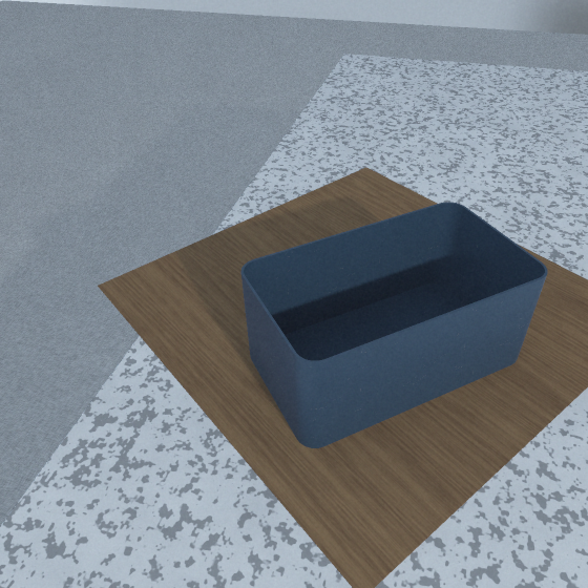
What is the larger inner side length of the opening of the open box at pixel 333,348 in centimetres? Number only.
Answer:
21.5
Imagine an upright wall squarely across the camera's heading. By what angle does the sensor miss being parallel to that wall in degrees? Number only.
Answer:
41
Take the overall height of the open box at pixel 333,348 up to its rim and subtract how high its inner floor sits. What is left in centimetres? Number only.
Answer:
9.6
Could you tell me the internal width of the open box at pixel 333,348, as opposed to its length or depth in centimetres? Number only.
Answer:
12.2
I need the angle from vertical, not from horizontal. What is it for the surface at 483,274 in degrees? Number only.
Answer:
0
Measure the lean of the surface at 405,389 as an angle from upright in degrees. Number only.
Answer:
0
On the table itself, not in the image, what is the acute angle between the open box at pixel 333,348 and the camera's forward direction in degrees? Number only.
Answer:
66
